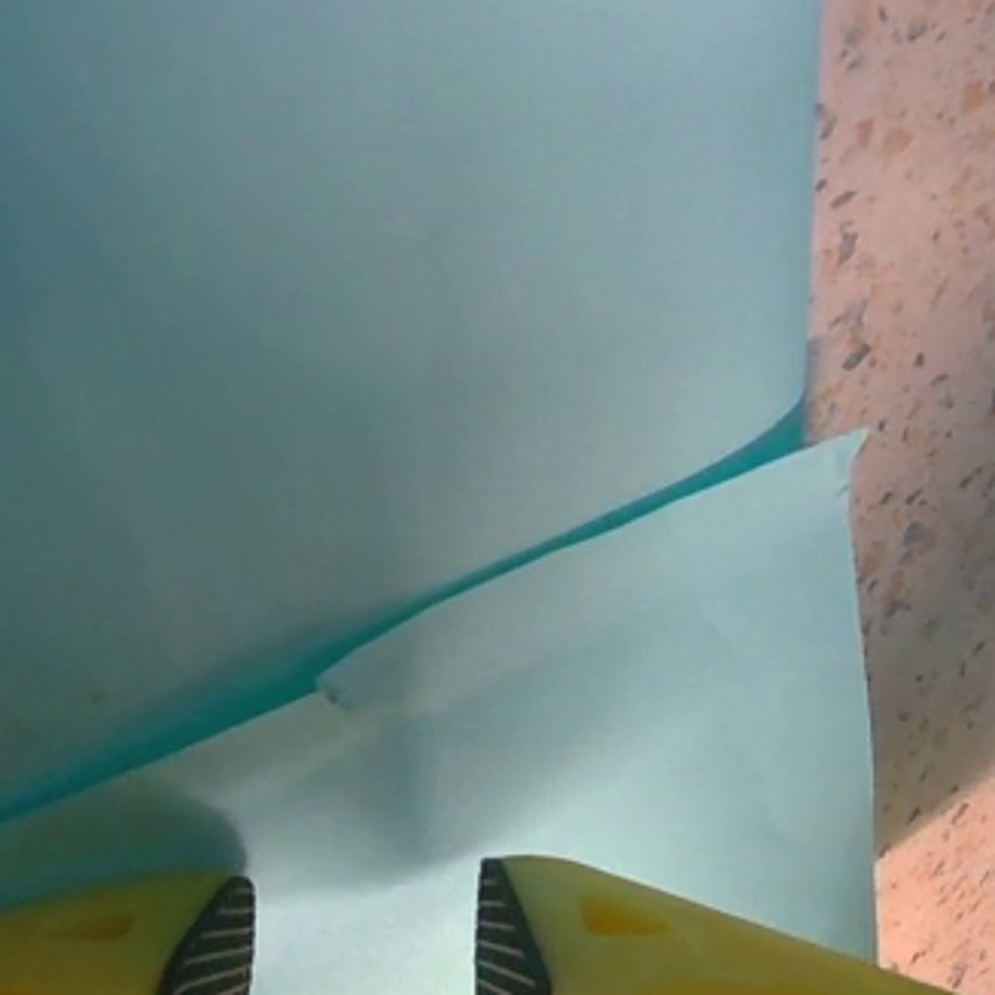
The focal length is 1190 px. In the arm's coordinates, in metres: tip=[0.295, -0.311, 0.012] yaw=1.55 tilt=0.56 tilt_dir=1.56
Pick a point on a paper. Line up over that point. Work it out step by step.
Paper: at (16, 232)
Where the gripper would land: (326, 882)
Error right in the picture ≈ -0.019 m
Error up in the picture ≈ 0.056 m
Picture right, in the arm's axes = (cos(yaw), sin(yaw)) = (cos(1.55), sin(1.55)) = (0.021, 1.000)
Picture up, in the arm's axes = (-sin(yaw), cos(yaw)) = (-1.000, 0.021)
Move = error right × picture right + error up × picture up = -0.019 × (0.021, 1.000) + 0.056 × (-1.000, 0.021) = (-0.056, -0.018) m
New position = tip + move = (0.295, -0.311) + (-0.056, -0.018) = (0.239, -0.329) m
Distance to move = √((-0.056)² + (-0.018)²) = 0.059 m
Lined up already (within 0.02 m)? 0.059 ≥ 0.02, so no
